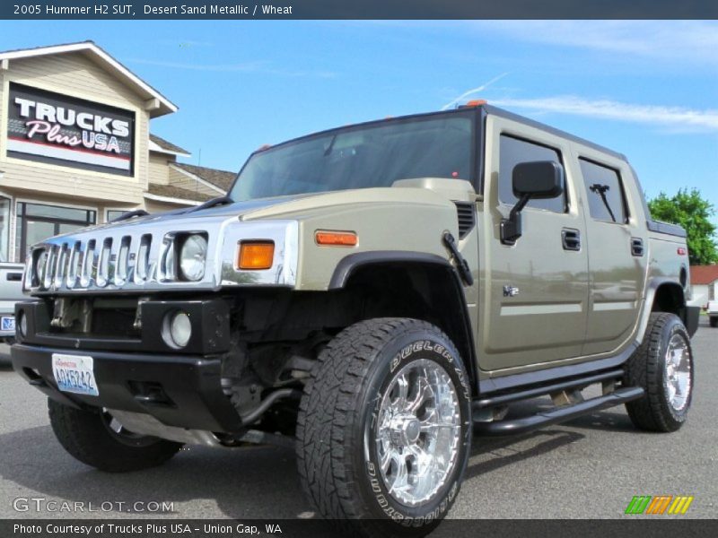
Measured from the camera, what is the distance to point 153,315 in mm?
2750

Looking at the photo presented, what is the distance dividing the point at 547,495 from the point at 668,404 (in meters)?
1.97

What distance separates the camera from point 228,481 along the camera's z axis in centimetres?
401

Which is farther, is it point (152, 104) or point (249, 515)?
point (152, 104)

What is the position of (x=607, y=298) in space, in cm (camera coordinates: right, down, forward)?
(157, 19, 475)

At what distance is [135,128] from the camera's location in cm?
2066

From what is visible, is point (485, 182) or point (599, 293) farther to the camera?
point (599, 293)

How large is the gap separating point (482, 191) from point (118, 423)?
90.1 inches

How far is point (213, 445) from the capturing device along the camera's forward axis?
3105mm

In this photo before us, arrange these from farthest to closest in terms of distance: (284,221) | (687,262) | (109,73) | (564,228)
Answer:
(109,73) → (687,262) → (564,228) → (284,221)

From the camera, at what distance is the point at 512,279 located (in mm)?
3848

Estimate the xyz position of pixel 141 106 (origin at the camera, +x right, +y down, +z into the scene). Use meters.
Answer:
(-6.08, -4.55, 20.92)

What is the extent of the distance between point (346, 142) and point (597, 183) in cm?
181

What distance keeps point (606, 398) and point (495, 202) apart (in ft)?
5.03

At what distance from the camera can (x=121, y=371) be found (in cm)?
287

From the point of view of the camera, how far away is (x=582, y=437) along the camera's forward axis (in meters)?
5.24

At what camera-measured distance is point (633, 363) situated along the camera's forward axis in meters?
5.27

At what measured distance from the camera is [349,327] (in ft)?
10.2

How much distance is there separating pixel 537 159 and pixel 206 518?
2.68 m

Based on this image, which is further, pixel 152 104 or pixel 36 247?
pixel 152 104

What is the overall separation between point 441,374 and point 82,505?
1815 mm

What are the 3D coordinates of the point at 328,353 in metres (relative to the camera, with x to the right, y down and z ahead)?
(-0.12, 0.33, 2.95)

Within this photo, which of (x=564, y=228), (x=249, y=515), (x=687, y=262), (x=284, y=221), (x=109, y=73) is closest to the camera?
(x=284, y=221)
